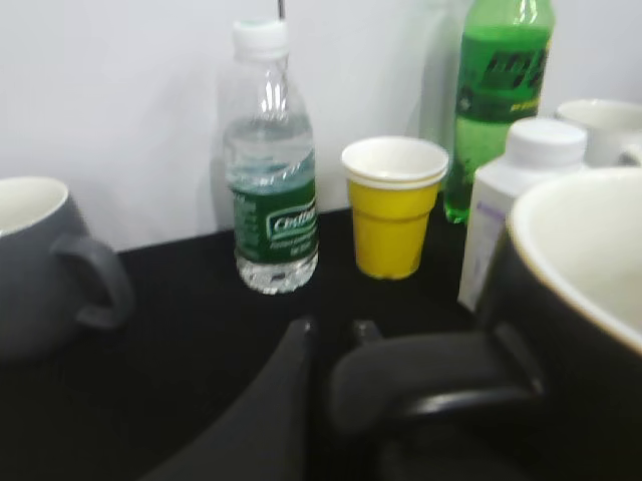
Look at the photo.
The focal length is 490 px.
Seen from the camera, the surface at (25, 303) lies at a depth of 267 millimetres.
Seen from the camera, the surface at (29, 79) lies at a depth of 313 millimetres.
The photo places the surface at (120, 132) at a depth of 345 millimetres.
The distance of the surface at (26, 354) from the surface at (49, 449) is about 68 millimetres.
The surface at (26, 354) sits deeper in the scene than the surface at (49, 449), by 46 millimetres.
